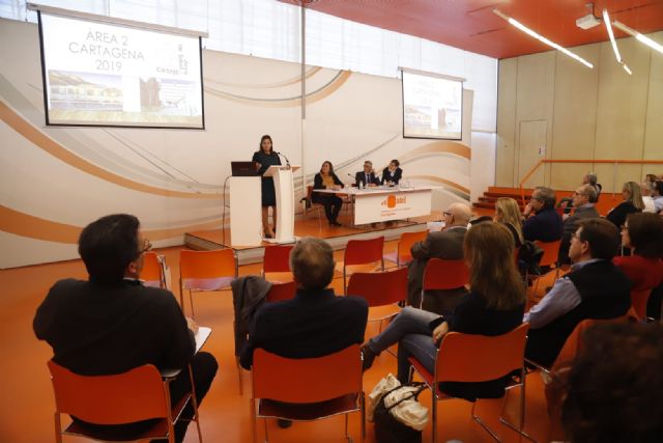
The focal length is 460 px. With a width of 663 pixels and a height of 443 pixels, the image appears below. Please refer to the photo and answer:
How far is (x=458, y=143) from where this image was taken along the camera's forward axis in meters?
11.7

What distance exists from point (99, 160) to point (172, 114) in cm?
127

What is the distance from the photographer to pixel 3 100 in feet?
18.9

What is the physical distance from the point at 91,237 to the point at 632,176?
12.4 metres

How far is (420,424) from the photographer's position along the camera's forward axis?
208 cm

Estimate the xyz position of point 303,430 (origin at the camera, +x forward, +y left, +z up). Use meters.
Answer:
(2.47, 0.15, -1.11)

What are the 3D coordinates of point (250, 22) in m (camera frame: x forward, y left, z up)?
(8.25, 1.46, 3.56)

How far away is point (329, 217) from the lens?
8305mm

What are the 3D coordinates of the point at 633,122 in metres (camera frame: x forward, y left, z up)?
(10.96, -7.18, 2.34)

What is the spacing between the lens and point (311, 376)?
72.7 inches

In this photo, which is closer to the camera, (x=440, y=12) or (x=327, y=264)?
(x=327, y=264)

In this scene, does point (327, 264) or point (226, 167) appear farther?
point (226, 167)

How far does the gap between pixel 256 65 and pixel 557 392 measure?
8050 mm

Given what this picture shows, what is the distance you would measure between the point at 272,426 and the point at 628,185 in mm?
5063

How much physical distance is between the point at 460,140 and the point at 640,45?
4491 millimetres

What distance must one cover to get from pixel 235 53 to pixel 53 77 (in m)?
2.89

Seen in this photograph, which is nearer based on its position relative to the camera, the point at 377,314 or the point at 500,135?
the point at 377,314

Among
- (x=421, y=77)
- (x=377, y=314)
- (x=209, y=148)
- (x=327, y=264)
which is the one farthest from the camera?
(x=421, y=77)

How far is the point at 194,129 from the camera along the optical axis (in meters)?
7.37

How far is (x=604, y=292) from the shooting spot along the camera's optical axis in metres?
2.22

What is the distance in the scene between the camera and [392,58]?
34.8 ft

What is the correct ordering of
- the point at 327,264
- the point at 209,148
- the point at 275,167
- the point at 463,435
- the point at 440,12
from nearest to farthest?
the point at 327,264, the point at 463,435, the point at 275,167, the point at 209,148, the point at 440,12

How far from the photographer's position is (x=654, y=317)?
3.04 m
